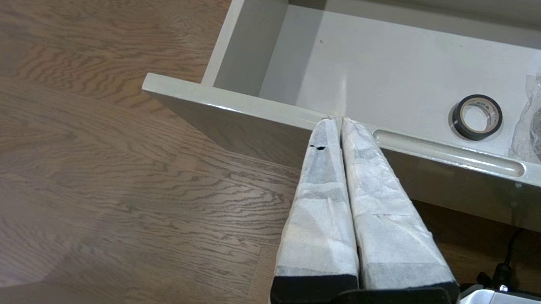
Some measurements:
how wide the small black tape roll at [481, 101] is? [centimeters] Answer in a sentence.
The physical width of the small black tape roll at [481, 101] comes out to 6.4 cm.
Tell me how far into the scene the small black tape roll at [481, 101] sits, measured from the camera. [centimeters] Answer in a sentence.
The depth of the small black tape roll at [481, 101] is 49.3 cm.
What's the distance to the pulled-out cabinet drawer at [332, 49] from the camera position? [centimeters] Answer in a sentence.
In camera coordinates, the pulled-out cabinet drawer at [332, 49] has a depth of 55.0 cm.
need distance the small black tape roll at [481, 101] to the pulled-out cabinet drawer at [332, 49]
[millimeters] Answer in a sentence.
The small black tape roll at [481, 101] and the pulled-out cabinet drawer at [332, 49] sit about 239 mm from each other.
